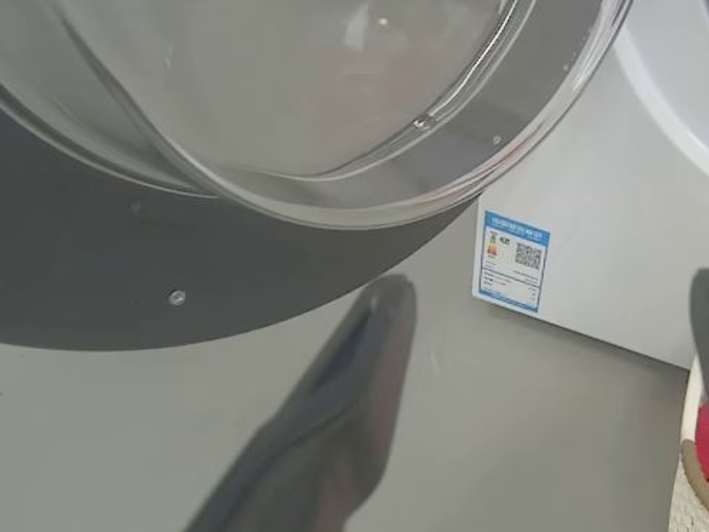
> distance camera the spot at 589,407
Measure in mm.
632 mm
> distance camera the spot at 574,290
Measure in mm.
657 mm
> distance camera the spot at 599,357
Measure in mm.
674 mm
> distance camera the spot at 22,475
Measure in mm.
618 mm
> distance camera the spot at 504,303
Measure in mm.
713 mm
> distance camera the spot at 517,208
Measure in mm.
632 mm
